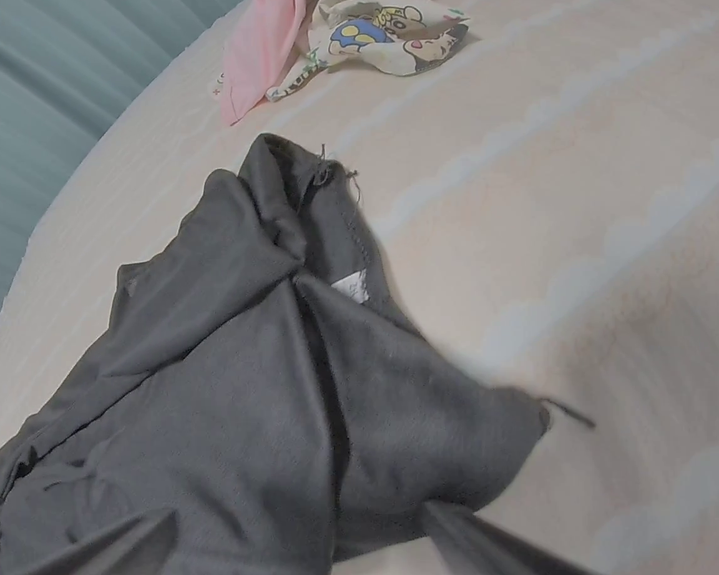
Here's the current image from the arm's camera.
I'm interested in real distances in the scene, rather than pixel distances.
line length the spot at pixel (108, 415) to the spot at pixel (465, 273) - 0.23 m
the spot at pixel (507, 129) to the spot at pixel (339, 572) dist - 0.20 m
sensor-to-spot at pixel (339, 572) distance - 0.09 m
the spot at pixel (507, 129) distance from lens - 0.16 m
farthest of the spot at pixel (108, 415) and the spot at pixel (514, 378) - The spot at pixel (108, 415)
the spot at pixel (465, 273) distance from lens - 0.13 m
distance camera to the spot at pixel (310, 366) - 0.13 m
